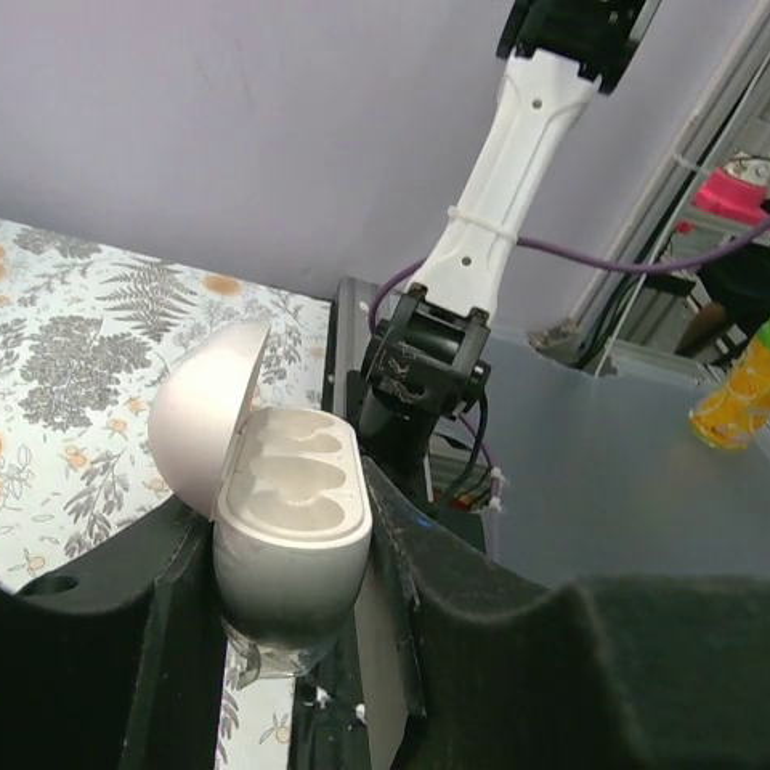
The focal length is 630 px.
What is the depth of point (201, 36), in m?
0.609
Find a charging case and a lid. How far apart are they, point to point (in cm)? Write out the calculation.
Charging case: at (273, 474), depth: about 10.7 cm
Lid: at (202, 405), depth: about 9.9 cm
Difference across the image: about 1.6 cm
Depth difference = 10.7 - 9.9 = 0.8 cm
Straight-line distance = sqrt(difference across the image^2 + depth difference^2) = sqrt(1.6^2 + 0.8^2) = 1.8 cm
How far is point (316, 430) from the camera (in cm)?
12.3
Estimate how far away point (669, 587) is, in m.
0.034
